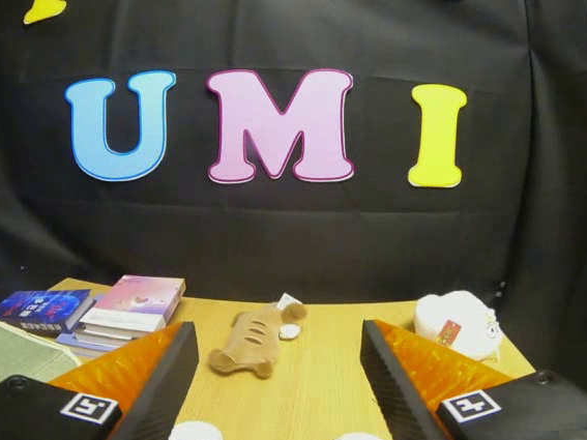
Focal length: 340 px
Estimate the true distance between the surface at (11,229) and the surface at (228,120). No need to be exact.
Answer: 869mm
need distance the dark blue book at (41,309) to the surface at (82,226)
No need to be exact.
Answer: 349mm
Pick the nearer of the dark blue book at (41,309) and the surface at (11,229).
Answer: The dark blue book at (41,309)
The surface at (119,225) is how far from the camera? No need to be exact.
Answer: 859mm
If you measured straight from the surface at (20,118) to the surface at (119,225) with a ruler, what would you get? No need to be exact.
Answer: 532mm
